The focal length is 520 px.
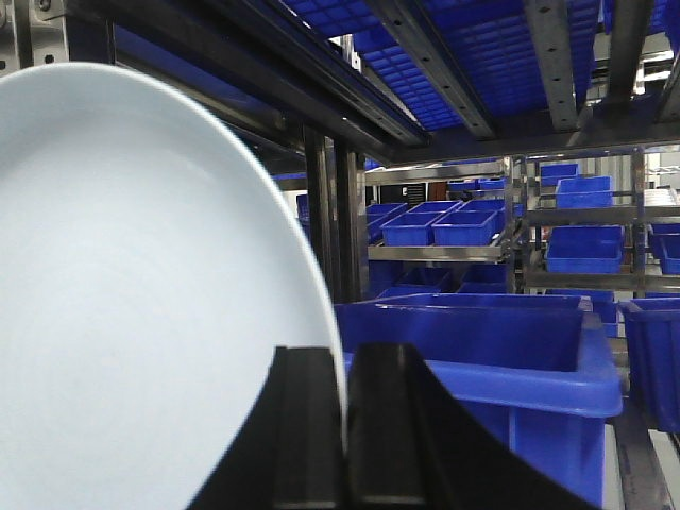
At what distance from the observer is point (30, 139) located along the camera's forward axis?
0.558ft

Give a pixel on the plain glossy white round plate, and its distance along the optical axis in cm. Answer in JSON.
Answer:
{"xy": [138, 299], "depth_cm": 16.4}

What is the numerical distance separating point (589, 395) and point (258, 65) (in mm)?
536

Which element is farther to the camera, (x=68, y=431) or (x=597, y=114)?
(x=597, y=114)

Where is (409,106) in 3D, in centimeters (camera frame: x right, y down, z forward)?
(12.6, -23.4, 95.8)

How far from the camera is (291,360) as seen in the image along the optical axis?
10.8 centimetres

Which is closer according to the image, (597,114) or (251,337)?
(251,337)

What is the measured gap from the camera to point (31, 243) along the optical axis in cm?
17.5

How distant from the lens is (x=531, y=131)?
1026 millimetres

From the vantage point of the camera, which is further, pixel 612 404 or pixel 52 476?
pixel 612 404

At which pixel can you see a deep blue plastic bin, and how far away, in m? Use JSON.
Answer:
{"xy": [489, 351], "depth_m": 0.673}

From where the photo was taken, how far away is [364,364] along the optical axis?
0.345 ft

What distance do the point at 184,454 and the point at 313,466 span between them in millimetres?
97

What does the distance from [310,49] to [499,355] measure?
1.485 feet

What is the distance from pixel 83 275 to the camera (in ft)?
0.557

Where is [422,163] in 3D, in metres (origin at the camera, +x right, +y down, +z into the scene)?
(0.168, -0.149, 1.081)

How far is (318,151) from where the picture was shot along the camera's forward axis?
1.016 m

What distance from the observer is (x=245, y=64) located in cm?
62.8

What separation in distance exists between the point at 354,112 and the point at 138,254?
2.575 feet
